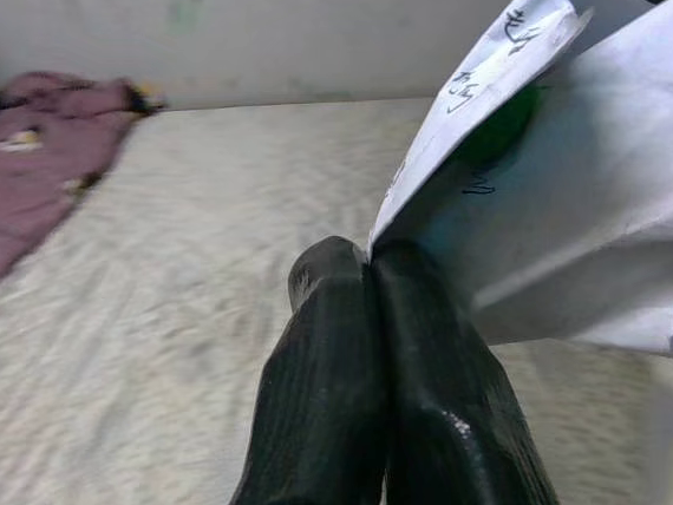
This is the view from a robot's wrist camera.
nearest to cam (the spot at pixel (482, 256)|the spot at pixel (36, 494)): spot at pixel (482, 256)
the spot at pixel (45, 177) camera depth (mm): 1012
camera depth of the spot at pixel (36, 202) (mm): 940
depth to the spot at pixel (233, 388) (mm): 574
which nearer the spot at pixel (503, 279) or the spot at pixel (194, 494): spot at pixel (503, 279)
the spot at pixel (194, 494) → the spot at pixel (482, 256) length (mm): 480
